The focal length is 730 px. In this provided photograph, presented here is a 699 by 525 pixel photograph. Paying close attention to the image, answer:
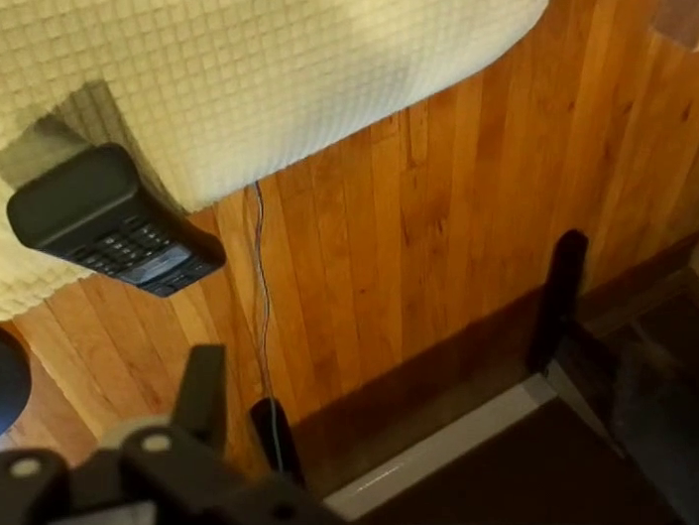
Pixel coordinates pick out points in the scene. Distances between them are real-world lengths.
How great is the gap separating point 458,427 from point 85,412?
56.48 inches

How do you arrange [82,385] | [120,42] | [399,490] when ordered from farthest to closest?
1. [399,490]
2. [82,385]
3. [120,42]

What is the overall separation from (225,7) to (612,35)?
4.770 ft

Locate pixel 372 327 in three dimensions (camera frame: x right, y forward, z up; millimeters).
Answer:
(54, 1827, -162)

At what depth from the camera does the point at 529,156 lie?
1711mm

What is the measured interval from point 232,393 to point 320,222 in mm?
497

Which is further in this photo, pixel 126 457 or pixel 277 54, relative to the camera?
pixel 277 54

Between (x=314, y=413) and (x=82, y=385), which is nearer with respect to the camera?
(x=82, y=385)

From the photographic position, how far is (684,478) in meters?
0.137

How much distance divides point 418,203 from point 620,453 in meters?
1.345

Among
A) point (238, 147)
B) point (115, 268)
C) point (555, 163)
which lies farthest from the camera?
point (555, 163)

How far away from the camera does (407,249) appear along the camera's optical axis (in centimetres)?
168.9

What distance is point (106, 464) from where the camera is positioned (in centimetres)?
11.2

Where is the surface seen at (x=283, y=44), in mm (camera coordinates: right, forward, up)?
(-29, 318, 94)

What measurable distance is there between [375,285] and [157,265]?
138.8 centimetres

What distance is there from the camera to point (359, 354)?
188.6 centimetres

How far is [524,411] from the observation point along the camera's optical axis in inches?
99.95

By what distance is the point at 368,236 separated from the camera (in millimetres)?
1573

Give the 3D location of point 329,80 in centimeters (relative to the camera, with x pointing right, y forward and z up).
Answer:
(-1.0, 34.6, 8.5)

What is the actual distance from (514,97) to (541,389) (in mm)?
1359

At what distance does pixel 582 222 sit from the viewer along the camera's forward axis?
205.7cm

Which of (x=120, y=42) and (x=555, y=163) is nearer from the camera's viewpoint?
(x=120, y=42)

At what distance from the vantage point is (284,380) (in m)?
1.775
